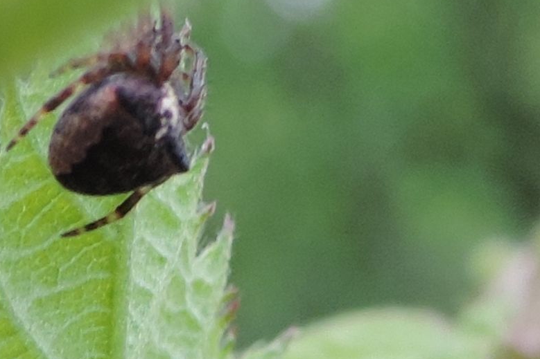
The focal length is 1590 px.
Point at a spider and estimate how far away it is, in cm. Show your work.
Pixel: (125, 115)
Edge pixels: (62, 236), (185, 21)
Apparent size = sqrt((185 - 62)**2 + (236 - 21)**2) = 248 px
Actual size ~ 1.2 cm
Distance from the camera = focal length * actual size / apparent size = 1590 * 1.2 / 248 = 7.7 cm
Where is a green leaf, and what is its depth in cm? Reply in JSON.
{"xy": [71, 305], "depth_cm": 5.6}
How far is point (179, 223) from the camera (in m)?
0.06
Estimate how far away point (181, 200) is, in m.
0.06
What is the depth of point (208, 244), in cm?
6.1
